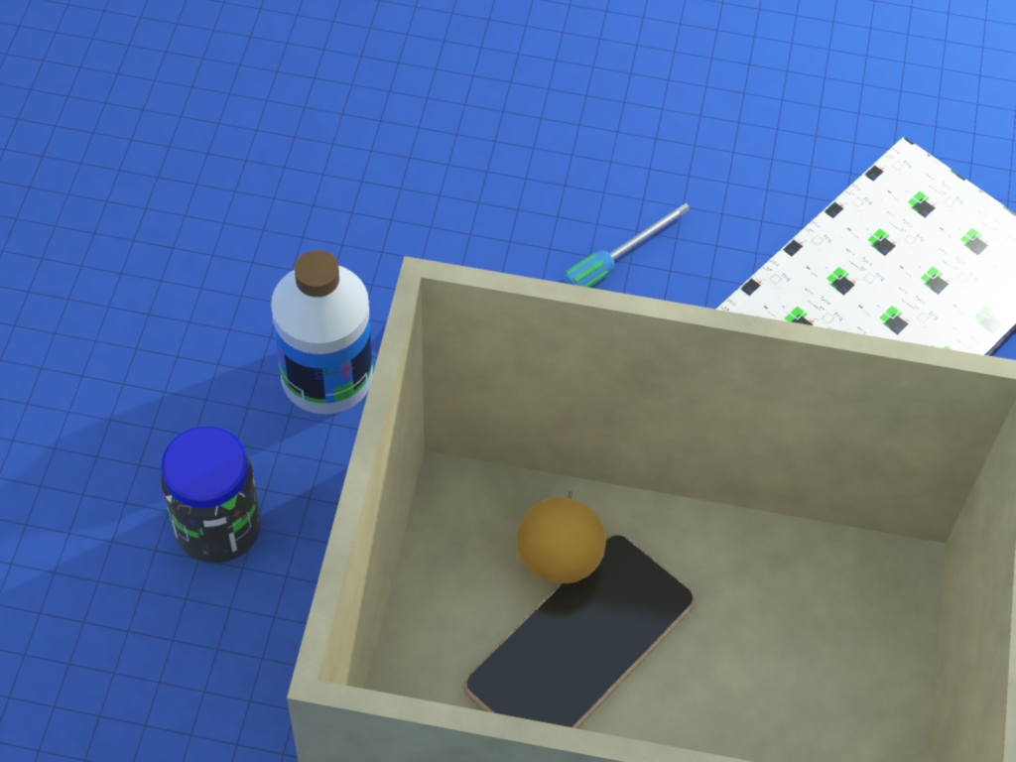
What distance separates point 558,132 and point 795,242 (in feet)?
0.699

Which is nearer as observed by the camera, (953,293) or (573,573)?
(573,573)

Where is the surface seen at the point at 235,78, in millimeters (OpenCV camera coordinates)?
(-220, -244, 1563)

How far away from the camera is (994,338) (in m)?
1.433

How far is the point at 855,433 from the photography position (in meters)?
1.257

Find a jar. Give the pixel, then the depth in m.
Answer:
(210, 494), 1.257 m

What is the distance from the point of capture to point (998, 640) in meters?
1.113

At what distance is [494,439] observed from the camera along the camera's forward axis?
1.351 metres

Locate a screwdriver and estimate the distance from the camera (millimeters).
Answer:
(605, 260), 1456 millimeters

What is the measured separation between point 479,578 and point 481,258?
0.892 ft

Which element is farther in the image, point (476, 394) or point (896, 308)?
point (896, 308)

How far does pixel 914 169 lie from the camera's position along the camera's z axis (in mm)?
1515

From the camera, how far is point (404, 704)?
1051 millimetres

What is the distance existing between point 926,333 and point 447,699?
0.453 metres

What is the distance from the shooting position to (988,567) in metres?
1.182

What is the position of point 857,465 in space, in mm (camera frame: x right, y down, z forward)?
(233, 57, 1291)

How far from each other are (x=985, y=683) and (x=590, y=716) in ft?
0.900

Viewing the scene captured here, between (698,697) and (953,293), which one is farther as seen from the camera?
(953,293)

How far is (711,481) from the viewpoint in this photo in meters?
1.344
